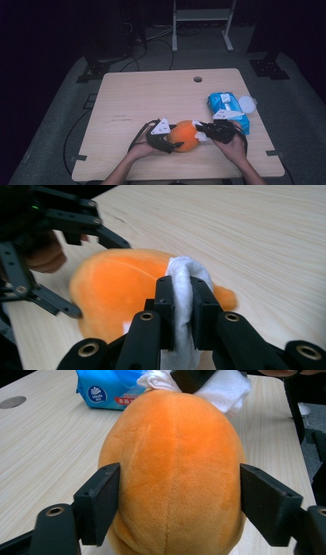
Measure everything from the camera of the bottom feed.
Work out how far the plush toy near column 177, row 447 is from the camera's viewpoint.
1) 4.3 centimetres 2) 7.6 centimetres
2) 7.6 centimetres
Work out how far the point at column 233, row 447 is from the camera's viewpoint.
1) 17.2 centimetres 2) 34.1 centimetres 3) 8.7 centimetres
3) 8.7 centimetres
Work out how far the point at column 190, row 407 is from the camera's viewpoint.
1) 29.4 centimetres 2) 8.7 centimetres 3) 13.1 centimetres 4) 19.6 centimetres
2) 8.7 centimetres
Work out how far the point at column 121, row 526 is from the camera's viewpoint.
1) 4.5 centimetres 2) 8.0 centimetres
2) 8.0 centimetres
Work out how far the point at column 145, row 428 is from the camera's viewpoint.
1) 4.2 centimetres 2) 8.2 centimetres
2) 8.2 centimetres
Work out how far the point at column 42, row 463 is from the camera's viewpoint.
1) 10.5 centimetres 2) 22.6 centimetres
2) 22.6 centimetres
